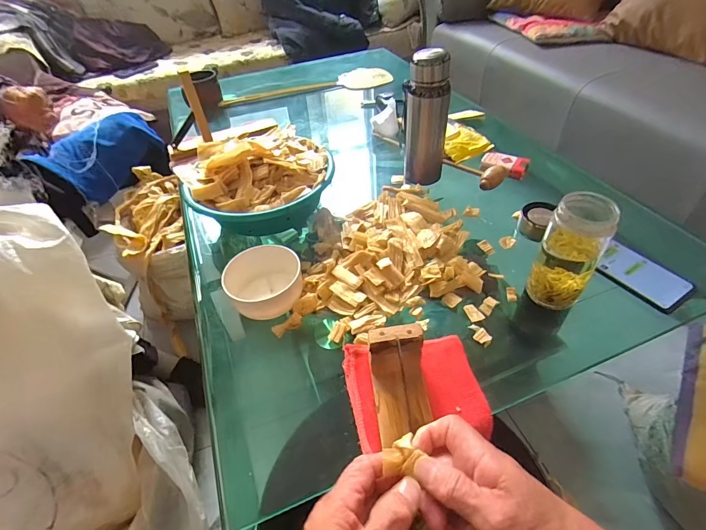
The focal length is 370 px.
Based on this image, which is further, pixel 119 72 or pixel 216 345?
pixel 119 72

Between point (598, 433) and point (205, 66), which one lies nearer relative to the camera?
point (598, 433)

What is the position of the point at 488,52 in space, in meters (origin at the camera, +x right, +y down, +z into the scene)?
(0.443, -0.695, 1.217)

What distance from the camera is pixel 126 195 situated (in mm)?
1007

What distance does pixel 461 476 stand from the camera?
264mm

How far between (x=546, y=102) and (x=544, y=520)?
1126mm

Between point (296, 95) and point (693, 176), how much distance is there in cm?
96.4

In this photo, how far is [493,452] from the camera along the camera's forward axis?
0.270m

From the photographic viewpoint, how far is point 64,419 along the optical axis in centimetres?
57.1

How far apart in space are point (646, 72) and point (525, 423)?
3.291ft

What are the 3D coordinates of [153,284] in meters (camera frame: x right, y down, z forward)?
(-0.486, 0.047, 0.908)

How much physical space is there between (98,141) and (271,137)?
58.6 centimetres

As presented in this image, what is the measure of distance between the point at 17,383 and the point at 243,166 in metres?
0.467

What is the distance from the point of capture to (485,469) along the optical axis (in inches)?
10.37

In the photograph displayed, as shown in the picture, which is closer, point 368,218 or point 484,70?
point 368,218

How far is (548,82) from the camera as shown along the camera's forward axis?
3.415ft

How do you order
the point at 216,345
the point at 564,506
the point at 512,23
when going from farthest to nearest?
1. the point at 512,23
2. the point at 216,345
3. the point at 564,506

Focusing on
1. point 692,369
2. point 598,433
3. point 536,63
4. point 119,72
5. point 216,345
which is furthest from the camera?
point 119,72

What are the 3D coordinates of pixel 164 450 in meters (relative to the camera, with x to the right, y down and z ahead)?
(-0.320, 0.315, 0.632)

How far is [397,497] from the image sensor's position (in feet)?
0.850

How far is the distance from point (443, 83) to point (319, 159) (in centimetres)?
24.2

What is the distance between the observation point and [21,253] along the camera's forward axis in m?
0.528

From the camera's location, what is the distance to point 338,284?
54.9 centimetres
